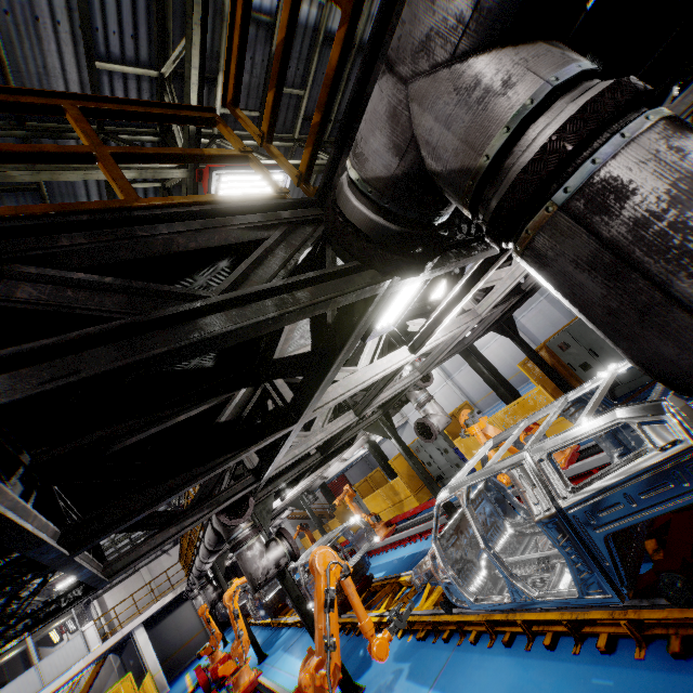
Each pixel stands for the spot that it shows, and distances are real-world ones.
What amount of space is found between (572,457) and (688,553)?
3.95 m

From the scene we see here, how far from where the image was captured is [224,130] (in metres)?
2.73

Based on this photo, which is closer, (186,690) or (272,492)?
(272,492)

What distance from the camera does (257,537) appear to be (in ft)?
18.6

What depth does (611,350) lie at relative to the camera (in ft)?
29.5

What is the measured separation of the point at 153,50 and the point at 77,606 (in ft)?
96.5

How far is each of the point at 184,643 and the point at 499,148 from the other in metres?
33.1

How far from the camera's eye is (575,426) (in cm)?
292

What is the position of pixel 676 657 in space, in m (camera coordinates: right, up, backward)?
(2.66, -2.51, -2.79)

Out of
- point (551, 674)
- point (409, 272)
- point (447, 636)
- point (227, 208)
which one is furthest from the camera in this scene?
point (447, 636)

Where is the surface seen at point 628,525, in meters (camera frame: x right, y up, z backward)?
(2.17, -1.38, -2.66)

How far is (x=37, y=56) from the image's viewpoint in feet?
14.8

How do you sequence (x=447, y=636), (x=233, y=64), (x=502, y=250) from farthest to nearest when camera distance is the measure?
1. (x=447, y=636)
2. (x=233, y=64)
3. (x=502, y=250)

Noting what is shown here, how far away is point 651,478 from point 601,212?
8.30 ft

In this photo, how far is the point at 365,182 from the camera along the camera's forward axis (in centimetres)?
133

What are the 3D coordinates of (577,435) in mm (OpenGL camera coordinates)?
(1900, -734, -2848)

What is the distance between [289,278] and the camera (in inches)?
68.6

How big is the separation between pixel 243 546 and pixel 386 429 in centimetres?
439

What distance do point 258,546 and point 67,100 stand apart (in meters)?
5.85

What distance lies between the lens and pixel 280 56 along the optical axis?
2.22 m

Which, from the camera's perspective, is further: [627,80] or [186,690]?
[186,690]

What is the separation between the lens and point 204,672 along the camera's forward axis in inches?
498

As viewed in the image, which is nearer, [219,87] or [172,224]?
[172,224]
